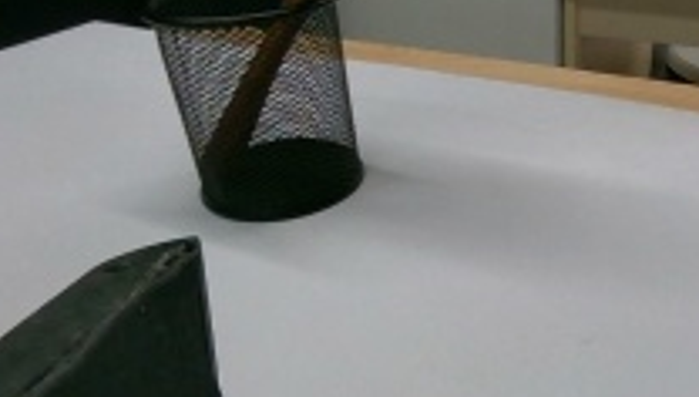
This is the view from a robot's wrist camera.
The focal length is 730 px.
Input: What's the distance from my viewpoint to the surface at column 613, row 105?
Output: Roughly 43 cm.
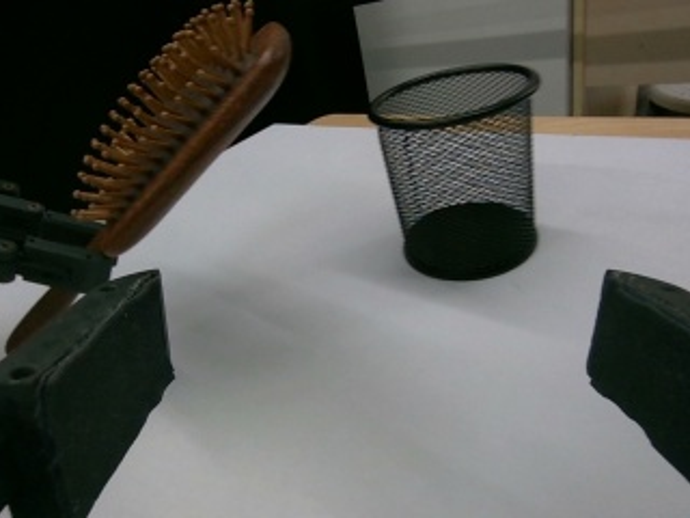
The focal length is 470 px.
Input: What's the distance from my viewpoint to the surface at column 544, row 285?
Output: Roughly 26 cm.
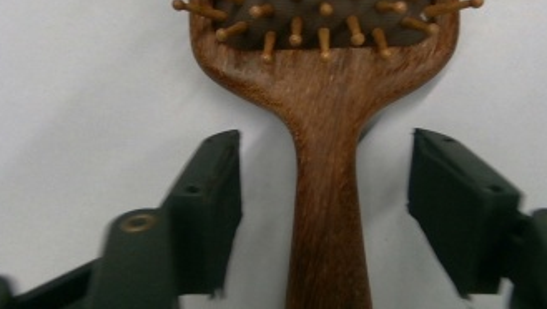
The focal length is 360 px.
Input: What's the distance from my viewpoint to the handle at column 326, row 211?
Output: Roughly 9 cm.
